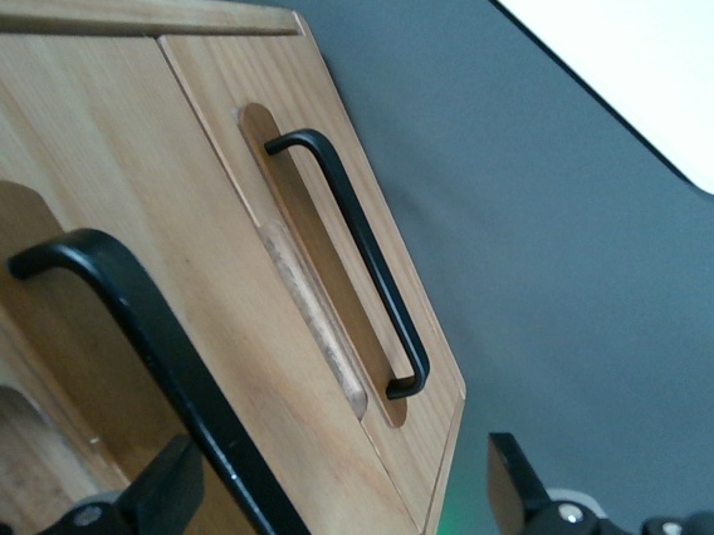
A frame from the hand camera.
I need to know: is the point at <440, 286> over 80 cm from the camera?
No.
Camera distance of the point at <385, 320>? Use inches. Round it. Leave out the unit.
12
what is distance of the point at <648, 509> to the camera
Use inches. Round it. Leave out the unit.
17
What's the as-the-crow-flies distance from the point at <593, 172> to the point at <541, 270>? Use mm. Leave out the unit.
82
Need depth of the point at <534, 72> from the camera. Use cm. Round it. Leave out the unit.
31
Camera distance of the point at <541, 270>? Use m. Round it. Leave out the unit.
0.37
